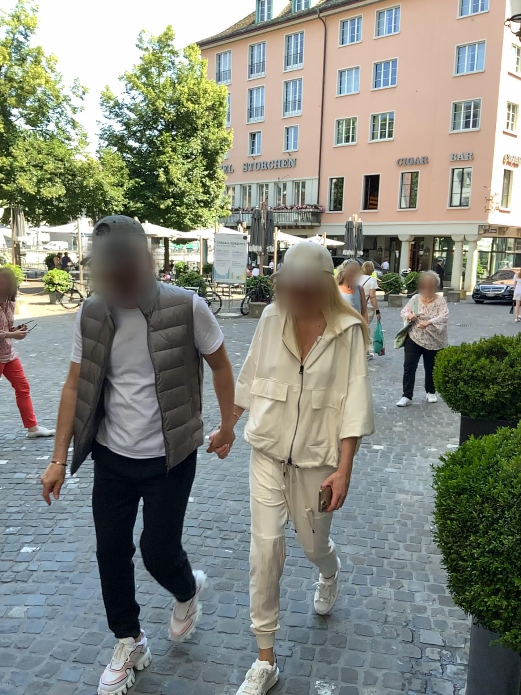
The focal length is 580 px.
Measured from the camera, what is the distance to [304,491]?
2.19m

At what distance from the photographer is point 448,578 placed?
1610 mm

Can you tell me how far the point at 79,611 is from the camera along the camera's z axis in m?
2.67

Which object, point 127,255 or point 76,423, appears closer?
point 127,255

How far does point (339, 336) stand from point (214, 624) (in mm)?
1418

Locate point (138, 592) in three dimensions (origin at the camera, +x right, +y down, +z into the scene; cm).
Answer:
(-59, 118, 277)

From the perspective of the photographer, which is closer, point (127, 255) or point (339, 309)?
point (127, 255)

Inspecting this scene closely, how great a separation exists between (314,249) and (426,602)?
181cm

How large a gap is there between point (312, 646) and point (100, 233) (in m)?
1.87

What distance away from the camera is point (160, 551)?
2.15 meters

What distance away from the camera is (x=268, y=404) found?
7.23 feet

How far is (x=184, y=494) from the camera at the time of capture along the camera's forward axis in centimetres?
214

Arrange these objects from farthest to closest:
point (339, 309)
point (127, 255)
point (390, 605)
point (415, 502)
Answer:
point (415, 502) > point (390, 605) > point (339, 309) > point (127, 255)

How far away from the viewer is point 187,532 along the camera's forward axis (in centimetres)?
340

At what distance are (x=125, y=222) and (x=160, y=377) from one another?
0.53 m

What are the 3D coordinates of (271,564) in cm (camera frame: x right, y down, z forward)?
(4, 82, 217)

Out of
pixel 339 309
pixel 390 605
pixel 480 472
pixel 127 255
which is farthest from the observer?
pixel 390 605

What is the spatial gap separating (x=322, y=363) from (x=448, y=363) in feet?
7.25

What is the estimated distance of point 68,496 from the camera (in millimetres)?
3979

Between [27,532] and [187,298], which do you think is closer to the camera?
[187,298]

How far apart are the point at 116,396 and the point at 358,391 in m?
0.87

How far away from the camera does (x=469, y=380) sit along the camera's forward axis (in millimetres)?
3861

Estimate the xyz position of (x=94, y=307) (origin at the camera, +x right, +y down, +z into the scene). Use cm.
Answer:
(-59, -14, 207)
